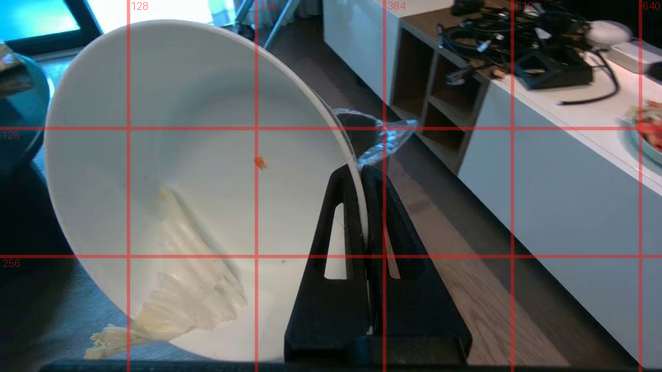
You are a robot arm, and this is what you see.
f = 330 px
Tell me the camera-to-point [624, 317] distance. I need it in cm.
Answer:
roughly 61.4 cm
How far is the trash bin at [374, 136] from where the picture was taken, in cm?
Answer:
roughly 82.4 cm
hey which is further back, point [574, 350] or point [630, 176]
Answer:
point [574, 350]
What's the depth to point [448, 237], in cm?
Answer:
roughly 94.1 cm
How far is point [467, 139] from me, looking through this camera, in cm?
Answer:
roughly 85.1 cm
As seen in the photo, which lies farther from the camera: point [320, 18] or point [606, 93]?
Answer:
point [320, 18]
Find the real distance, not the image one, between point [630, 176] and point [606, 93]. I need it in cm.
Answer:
roughly 23.8 cm
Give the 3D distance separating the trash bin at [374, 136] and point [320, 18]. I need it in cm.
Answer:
roughly 149.0 cm
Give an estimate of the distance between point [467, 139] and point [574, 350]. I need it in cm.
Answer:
roughly 52.9 cm
